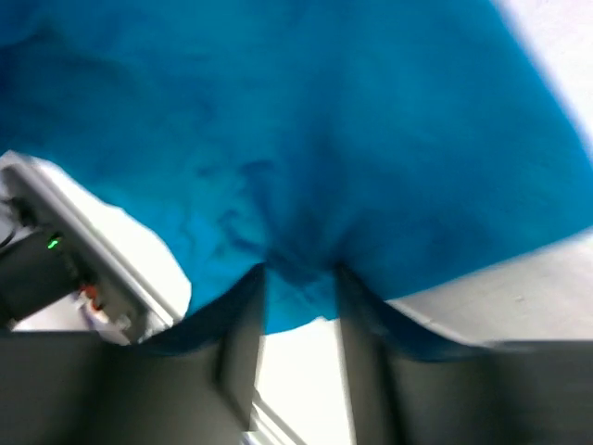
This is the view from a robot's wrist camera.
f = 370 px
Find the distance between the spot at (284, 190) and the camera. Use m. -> 0.152 m.
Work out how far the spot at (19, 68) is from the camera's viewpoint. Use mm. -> 178 mm.
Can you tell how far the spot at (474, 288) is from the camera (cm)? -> 12.5 cm.
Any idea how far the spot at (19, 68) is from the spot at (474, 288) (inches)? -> 9.0 in.
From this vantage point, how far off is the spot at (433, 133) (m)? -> 0.111 m.
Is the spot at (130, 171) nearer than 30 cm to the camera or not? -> Yes.
